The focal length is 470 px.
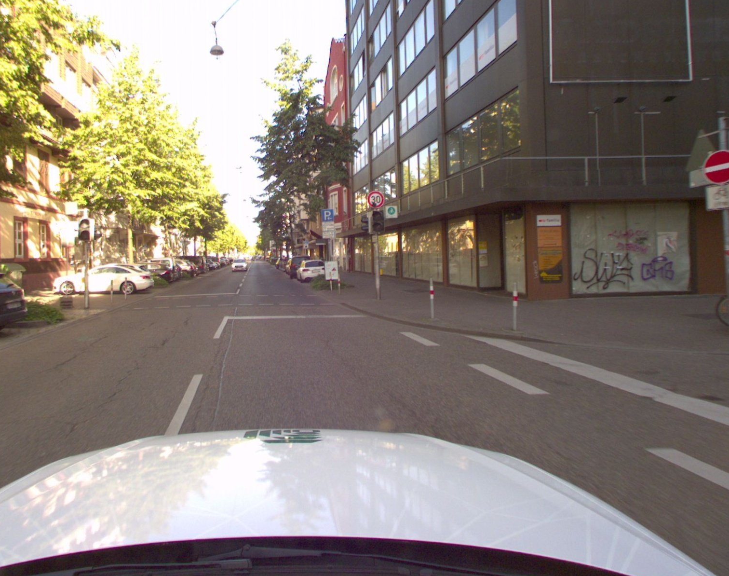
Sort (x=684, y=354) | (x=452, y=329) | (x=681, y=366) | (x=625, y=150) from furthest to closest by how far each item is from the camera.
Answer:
1. (x=625, y=150)
2. (x=452, y=329)
3. (x=684, y=354)
4. (x=681, y=366)

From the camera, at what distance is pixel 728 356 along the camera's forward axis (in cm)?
826

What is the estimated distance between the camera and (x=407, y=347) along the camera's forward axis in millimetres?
8398

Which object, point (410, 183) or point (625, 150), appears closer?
point (625, 150)

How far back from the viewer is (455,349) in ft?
27.1

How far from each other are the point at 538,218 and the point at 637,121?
3924 millimetres

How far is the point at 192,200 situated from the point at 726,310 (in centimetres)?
3209

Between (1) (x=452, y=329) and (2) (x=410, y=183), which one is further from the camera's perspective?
(2) (x=410, y=183)

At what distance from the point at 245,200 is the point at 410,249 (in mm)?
27046

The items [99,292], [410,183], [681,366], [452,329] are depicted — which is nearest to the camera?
[681,366]

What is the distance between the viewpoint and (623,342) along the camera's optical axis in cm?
930

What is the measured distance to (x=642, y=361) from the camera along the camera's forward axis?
7696mm

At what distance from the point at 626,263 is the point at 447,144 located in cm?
792

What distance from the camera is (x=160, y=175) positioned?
2389 cm

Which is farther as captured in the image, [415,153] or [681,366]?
[415,153]

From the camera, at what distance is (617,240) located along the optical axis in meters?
14.9

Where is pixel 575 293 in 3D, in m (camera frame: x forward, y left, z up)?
(14.76, -5.78, -0.09)

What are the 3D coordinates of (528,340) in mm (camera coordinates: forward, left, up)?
(9456, -2878, -923)

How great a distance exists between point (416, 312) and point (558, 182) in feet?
17.9

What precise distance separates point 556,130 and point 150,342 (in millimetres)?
12252

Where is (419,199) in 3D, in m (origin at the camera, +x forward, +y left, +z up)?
(23.00, -2.39, 4.22)

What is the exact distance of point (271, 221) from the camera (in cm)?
4592

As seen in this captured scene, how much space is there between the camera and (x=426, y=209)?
1823cm
